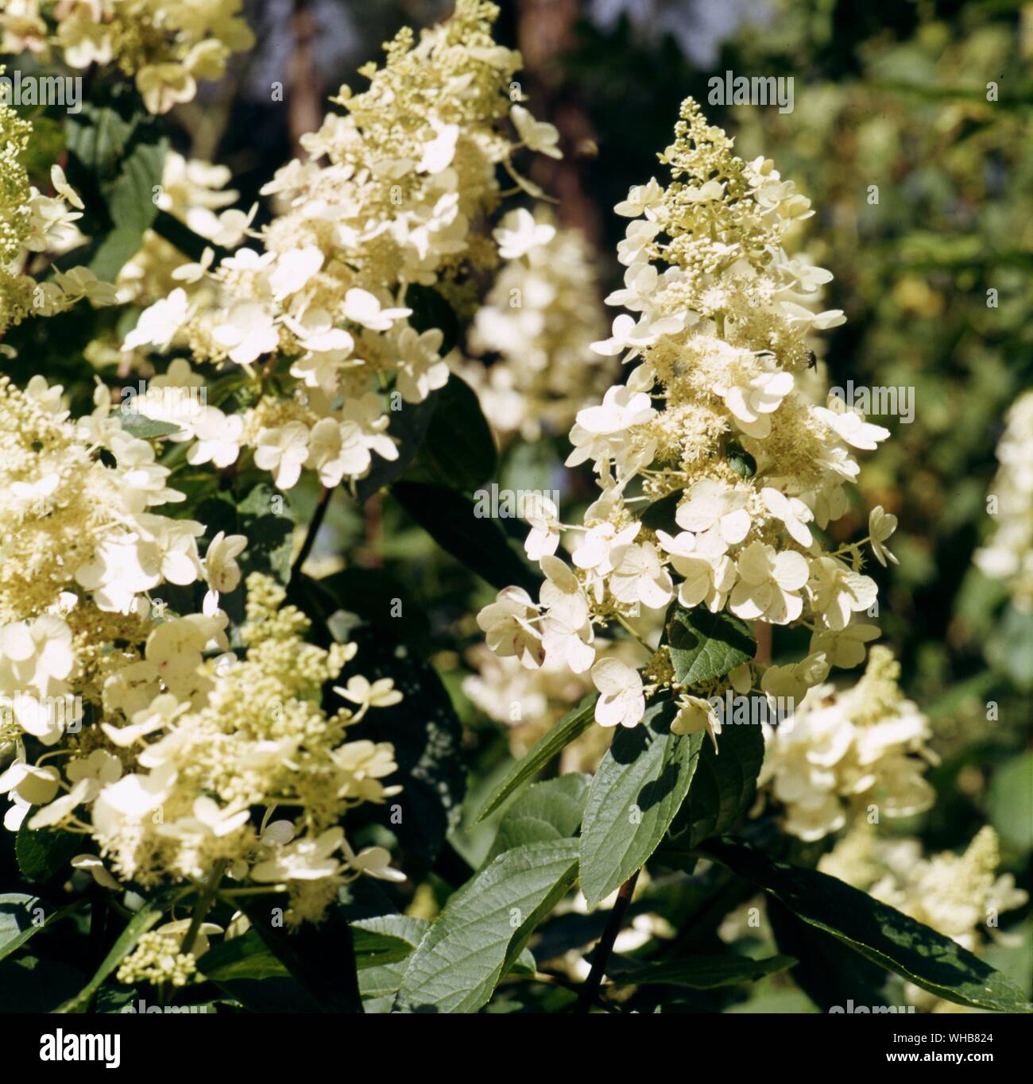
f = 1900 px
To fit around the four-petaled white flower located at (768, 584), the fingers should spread 2.6 cm.
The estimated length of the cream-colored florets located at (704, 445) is 23.3 cm.
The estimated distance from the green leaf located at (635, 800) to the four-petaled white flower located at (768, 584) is 10.4 cm.
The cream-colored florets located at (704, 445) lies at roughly 74.4 cm from the camera.
